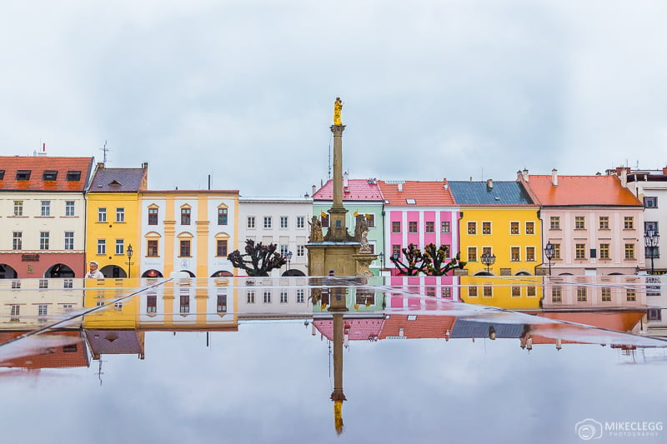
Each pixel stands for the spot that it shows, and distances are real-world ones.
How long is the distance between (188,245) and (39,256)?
11.8 metres

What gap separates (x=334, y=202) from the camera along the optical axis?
26422 millimetres

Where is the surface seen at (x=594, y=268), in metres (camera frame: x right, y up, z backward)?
(22.77, -4.08, -56.47)

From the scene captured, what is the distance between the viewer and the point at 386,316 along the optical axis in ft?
15.6

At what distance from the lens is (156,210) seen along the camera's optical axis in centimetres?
5428

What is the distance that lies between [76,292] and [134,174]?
160ft

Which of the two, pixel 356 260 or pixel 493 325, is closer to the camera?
pixel 493 325

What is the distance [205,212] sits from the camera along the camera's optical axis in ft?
179

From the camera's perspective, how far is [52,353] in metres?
3.10

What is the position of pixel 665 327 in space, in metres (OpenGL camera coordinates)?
(2.18, -0.69, -4.23)

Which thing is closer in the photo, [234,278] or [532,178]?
[234,278]

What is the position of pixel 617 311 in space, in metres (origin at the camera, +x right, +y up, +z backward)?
(2.36, -0.74, -5.38)

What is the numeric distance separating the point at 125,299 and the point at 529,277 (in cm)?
1031

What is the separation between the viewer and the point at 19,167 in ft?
177

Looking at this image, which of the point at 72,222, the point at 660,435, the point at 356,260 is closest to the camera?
the point at 660,435

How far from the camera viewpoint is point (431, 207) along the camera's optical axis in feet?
183

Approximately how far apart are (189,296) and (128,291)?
4.96 feet

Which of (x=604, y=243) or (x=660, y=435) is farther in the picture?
(x=604, y=243)

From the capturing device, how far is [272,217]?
2156 inches

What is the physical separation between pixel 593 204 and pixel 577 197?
1482 mm

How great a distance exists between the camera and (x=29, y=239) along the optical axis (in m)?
52.6

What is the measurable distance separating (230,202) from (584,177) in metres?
32.2

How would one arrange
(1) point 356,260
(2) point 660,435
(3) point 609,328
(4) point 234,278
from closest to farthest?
1. (2) point 660,435
2. (3) point 609,328
3. (4) point 234,278
4. (1) point 356,260
